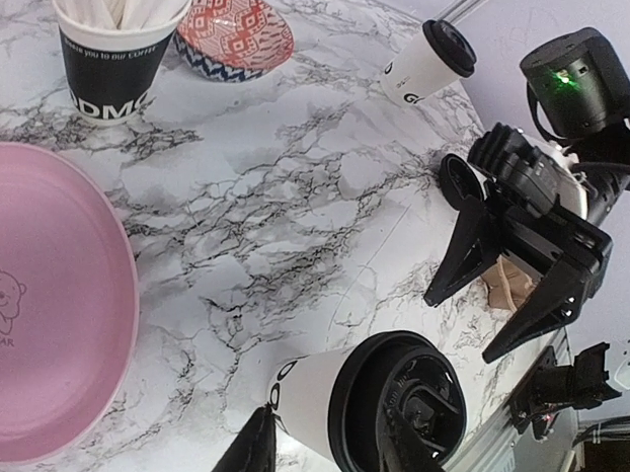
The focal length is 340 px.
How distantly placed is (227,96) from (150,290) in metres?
0.188

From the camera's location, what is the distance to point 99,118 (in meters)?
0.212

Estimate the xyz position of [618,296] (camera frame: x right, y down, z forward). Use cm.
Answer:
(59.5, 11.4, 48.0)

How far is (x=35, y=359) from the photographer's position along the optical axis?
15.4 centimetres

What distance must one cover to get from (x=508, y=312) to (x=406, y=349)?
0.385 m

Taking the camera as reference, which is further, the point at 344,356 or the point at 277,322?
the point at 277,322

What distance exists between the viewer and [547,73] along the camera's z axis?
6.56 inches

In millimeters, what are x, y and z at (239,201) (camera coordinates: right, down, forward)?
(-61, -28, 272)

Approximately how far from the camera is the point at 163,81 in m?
0.265

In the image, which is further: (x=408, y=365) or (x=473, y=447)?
(x=473, y=447)

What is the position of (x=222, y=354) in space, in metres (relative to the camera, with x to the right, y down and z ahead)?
(-0.066, 0.083, 0.227)

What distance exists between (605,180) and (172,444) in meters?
0.344

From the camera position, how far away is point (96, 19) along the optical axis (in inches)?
4.97

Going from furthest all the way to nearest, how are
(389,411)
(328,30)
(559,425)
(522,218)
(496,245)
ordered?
(559,425) > (328,30) > (496,245) > (522,218) > (389,411)

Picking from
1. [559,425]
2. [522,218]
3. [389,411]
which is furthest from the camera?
[559,425]

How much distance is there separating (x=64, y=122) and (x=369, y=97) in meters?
0.345

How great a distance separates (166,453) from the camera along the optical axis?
0.182m

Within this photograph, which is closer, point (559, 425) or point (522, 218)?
point (522, 218)

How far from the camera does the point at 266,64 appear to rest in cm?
29.6

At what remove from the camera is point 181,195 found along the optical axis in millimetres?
247

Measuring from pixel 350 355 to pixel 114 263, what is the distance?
0.153 m

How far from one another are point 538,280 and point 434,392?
127mm

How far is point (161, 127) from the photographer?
0.253m
